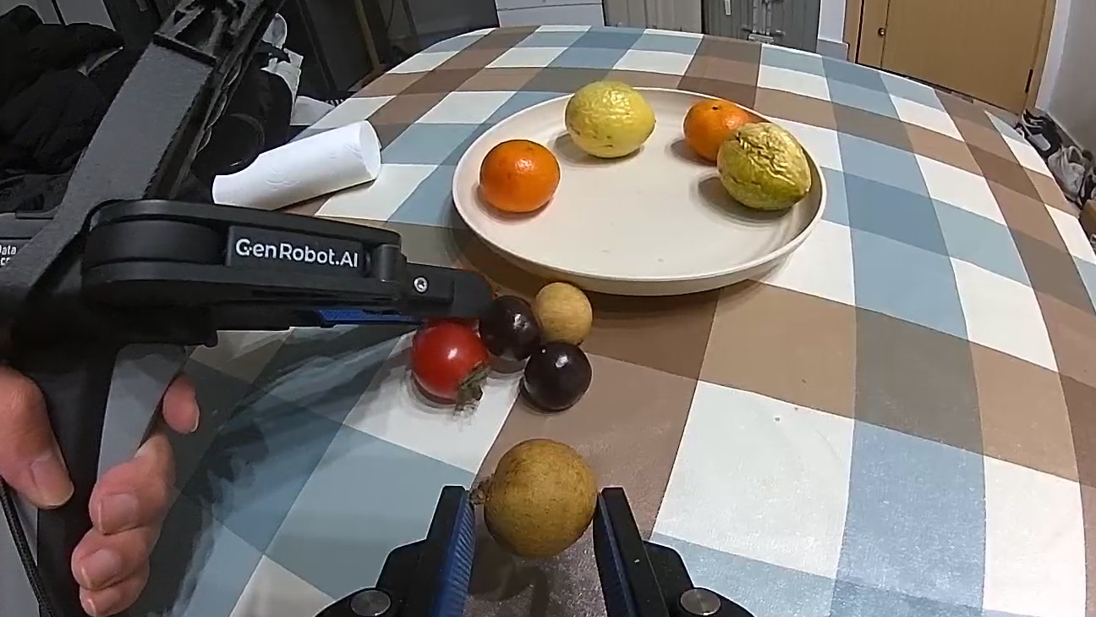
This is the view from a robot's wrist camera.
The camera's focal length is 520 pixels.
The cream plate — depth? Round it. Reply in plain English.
About 26 cm from the camera.
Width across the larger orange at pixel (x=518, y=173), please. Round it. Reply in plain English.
I'd estimate 4 cm.
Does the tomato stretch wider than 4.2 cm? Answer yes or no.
no
